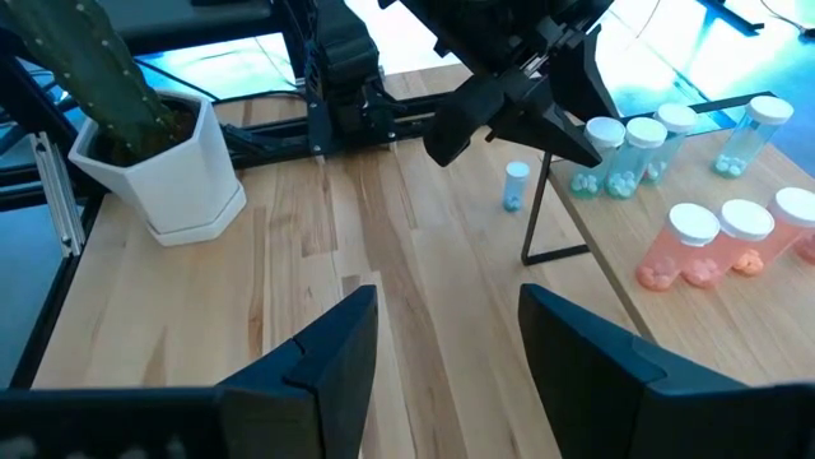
To get the tool pointing straight at the white-capped blue bottle seen at (768, 114), which way do I go and by how much? Reply in plain English.
=> To face the white-capped blue bottle seen at (768, 114) head-on, the hand should translate 9.5 inches to the right and 1.2 inches up.
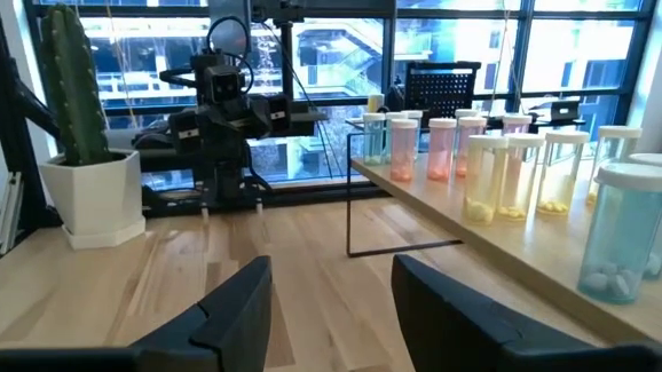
To get the tool pointing straight at the white cap seen at (632, 176), which way do I go and by how much? Reply in plain English.
=> To face the white cap seen at (632, 176) head-on, the hand should translate 5.9 inches to the right and 0.2 inches up.
